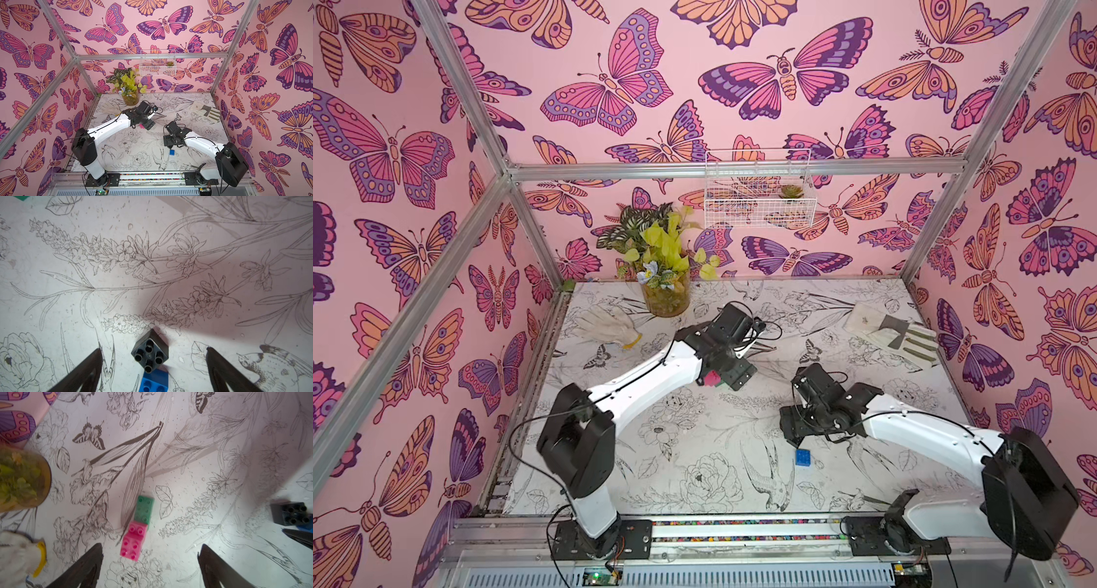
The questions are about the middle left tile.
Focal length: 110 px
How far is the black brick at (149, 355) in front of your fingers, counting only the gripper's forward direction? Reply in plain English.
Depth-wise, along the approach, the black brick at (149, 355) lies in front of the fingers by 1.9cm.

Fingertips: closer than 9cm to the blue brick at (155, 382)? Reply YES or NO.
YES

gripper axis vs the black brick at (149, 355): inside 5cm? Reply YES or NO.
YES

